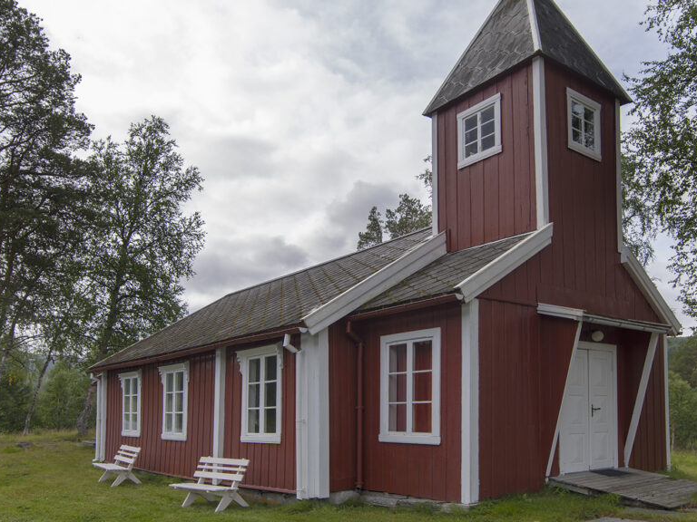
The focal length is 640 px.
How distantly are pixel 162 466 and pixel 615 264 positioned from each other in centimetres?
945

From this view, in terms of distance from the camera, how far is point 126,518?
26.6ft

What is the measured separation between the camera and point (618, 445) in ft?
31.3

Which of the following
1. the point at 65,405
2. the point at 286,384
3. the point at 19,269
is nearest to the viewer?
the point at 286,384

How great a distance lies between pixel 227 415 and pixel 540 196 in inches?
244

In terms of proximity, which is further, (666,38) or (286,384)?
(666,38)

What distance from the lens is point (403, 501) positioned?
812cm

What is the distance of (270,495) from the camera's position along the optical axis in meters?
9.30

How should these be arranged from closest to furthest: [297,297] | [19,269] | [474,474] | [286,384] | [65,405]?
[474,474]
[286,384]
[297,297]
[19,269]
[65,405]

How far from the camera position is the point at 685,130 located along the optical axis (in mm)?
11377

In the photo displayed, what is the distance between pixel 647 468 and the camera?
9840 mm

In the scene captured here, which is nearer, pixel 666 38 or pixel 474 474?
pixel 474 474

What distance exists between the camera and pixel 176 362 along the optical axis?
42.1 ft

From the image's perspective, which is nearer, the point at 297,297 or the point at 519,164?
the point at 519,164

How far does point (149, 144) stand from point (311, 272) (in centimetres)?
1329

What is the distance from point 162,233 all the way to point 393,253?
1501 centimetres

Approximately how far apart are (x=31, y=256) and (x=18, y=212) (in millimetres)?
2388

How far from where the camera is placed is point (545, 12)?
10555mm

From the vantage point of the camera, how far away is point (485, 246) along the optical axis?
369 inches

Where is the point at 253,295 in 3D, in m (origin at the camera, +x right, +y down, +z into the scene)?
(-2.21, 0.82, 15.00)

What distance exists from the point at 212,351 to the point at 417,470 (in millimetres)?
4878

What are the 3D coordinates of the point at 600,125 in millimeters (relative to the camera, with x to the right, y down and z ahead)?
(4070, -2191, 10211)

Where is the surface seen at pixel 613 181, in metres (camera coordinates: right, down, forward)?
(4.29, -1.29, 10.25)
